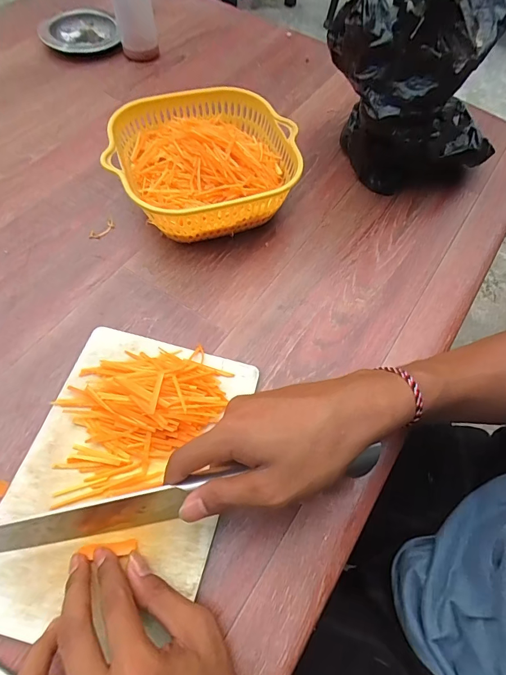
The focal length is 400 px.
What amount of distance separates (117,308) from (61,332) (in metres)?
0.05

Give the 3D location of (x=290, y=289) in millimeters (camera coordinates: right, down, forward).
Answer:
(37, -48, 389)

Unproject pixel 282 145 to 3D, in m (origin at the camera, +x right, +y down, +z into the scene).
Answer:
(0.030, -0.195, 0.401)

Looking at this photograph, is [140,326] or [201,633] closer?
[201,633]

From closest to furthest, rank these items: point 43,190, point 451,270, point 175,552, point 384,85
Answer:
point 175,552 → point 384,85 → point 451,270 → point 43,190

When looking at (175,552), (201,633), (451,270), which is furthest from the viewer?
(451,270)

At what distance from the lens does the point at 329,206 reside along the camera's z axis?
441 mm

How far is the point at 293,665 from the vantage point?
10.01 inches

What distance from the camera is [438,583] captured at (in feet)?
1.16

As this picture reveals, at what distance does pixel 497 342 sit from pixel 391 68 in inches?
9.70

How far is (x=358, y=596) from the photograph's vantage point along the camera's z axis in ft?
1.30

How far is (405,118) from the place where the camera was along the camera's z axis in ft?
1.14

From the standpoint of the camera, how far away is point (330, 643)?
37.1 cm

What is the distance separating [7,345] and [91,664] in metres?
0.25

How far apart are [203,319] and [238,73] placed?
421mm

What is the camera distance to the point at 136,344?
0.35 metres

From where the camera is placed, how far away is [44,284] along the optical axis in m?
0.39

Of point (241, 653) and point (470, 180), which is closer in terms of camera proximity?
point (241, 653)

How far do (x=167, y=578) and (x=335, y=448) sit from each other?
0.479 ft

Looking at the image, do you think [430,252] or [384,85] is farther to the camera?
[430,252]

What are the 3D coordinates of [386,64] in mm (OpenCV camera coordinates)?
(114, -232, 331)

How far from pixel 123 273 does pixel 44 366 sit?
110 mm

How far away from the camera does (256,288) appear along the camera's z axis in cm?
38.9
